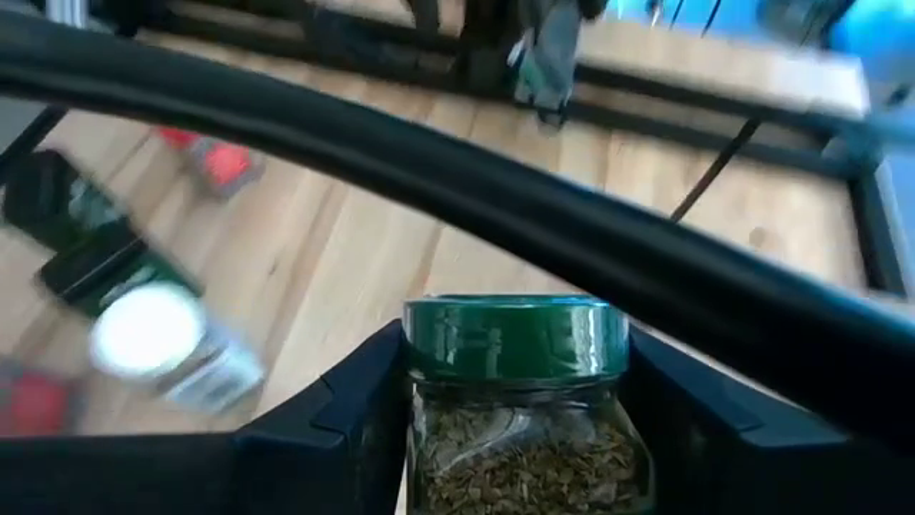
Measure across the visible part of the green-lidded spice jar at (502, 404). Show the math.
Real size ≈ 3.4 cm
Edge pixels: (412, 404), (619, 404)
Size in the image = 619 − 412 = 207 px
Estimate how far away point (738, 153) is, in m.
0.450
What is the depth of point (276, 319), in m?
0.344
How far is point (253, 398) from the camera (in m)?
0.318
